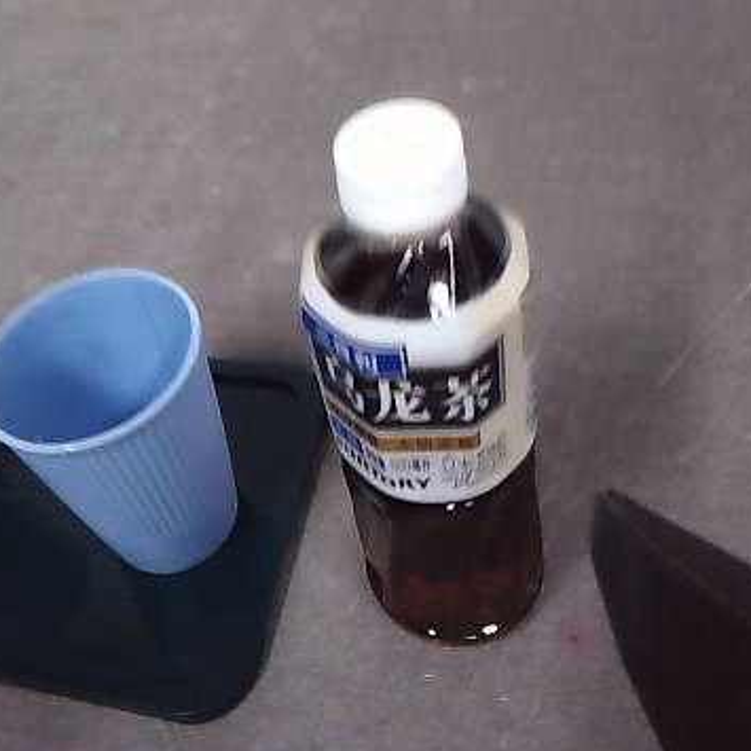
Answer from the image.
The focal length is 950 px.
Pushing the dark tray at (7,591) to the bottle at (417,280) moves it, in depth from the camera, closer
Relative to the dark tray at (7,591), the bottle is on the right in the image.
